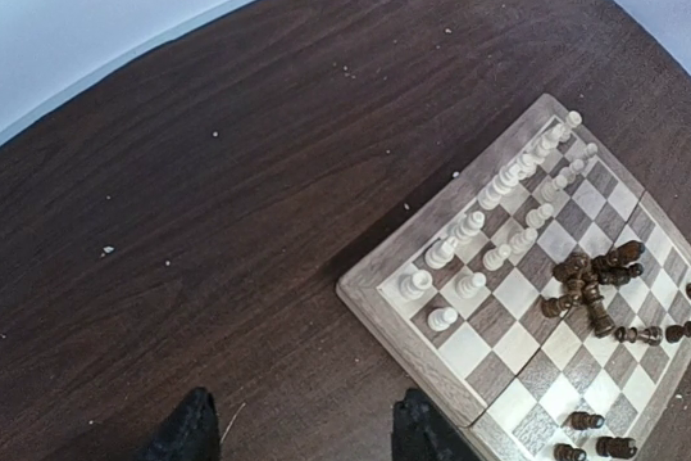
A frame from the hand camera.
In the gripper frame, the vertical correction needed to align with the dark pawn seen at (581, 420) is 174 millimetres down.
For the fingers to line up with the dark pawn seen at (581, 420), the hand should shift 207 millimetres right.
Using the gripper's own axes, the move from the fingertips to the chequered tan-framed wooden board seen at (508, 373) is 147 millimetres right, 147 millimetres down and 128 millimetres forward.
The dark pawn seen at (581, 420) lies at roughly 245 millimetres from the camera.
